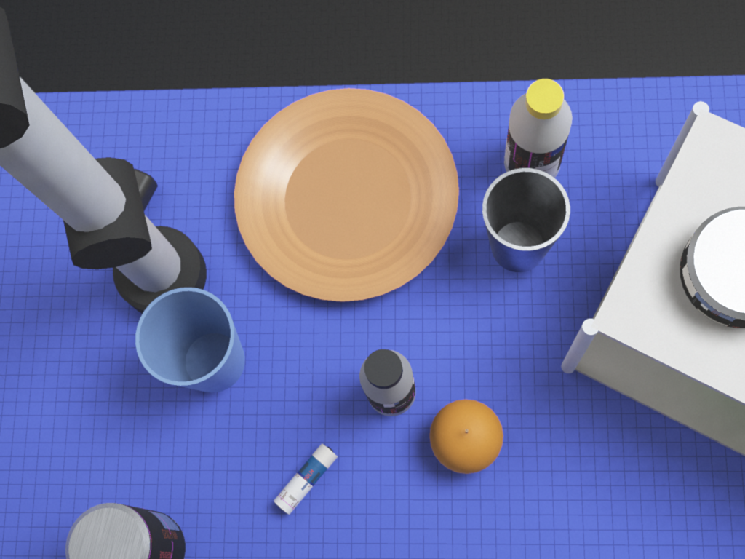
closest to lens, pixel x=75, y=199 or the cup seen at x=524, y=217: Pixel x=75, y=199
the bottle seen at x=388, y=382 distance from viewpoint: 83.4 cm
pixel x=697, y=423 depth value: 91.9 cm
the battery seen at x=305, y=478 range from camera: 91.9 cm
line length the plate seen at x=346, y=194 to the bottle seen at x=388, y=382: 23.3 cm
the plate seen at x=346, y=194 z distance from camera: 100.0 cm
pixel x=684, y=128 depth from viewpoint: 86.3 cm
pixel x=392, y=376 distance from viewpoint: 83.5 cm
